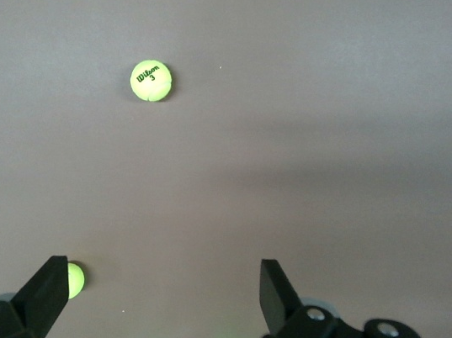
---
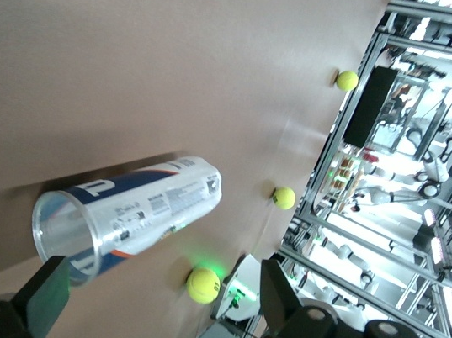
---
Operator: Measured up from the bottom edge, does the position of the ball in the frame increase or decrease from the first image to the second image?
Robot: decrease
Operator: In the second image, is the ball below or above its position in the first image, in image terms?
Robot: below
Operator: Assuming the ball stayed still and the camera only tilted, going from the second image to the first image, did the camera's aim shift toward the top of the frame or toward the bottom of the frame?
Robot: toward the bottom of the frame
